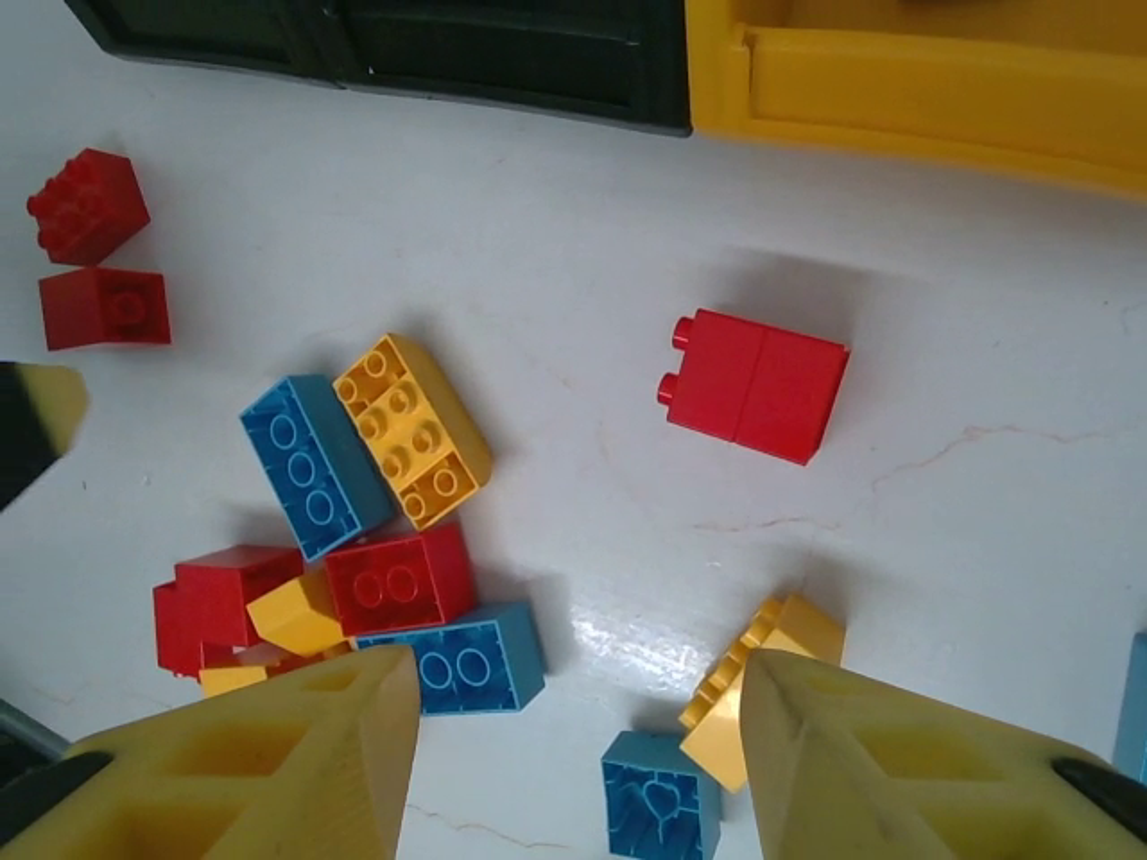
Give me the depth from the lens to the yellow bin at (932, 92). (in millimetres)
~152 millimetres

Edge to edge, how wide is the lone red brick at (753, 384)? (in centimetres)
~4.0 centimetres

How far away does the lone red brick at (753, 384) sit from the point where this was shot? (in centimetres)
~18.0 centimetres

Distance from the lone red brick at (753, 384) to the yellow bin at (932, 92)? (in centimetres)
~7.5 centimetres

